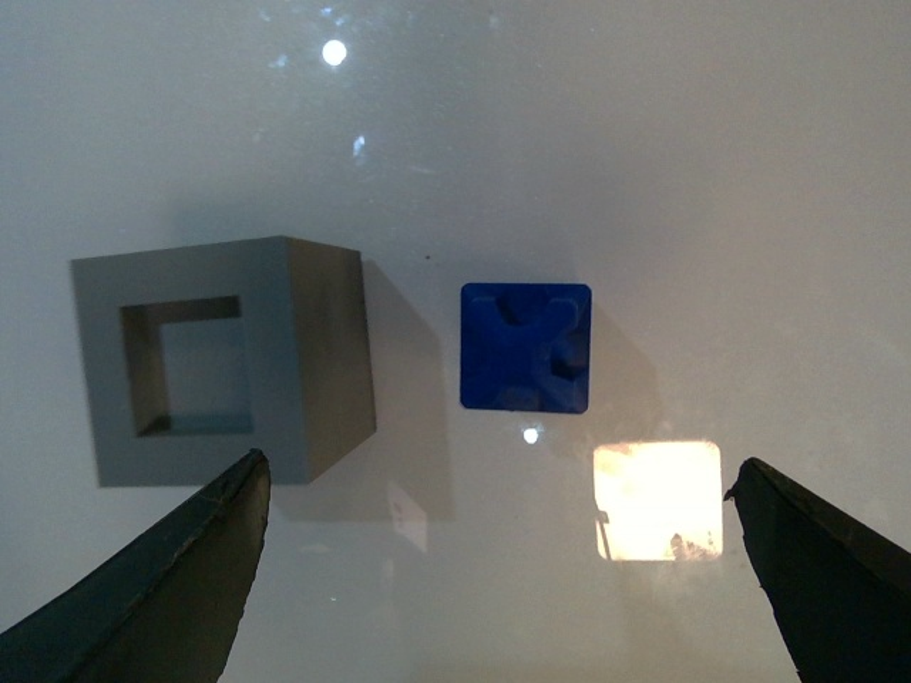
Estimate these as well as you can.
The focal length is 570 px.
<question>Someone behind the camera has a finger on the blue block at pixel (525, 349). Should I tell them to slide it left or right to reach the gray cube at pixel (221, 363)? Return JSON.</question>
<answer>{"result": "left"}</answer>
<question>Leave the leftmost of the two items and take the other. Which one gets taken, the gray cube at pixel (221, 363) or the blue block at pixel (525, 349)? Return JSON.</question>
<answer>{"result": "the blue block"}</answer>
